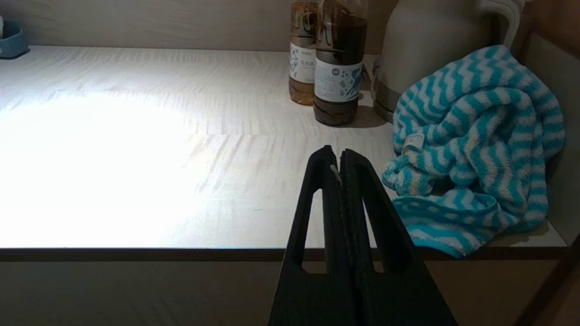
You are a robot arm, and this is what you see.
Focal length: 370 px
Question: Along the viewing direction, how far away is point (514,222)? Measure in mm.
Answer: Estimated at 342 mm.

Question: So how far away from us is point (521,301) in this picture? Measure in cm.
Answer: Roughly 40.4 cm.

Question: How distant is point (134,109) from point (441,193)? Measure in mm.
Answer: I get 443 mm.

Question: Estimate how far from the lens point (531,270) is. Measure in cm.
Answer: I'd say 37.0 cm.

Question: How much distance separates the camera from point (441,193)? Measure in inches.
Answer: The depth is 15.7 in.

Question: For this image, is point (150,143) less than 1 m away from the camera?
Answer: yes

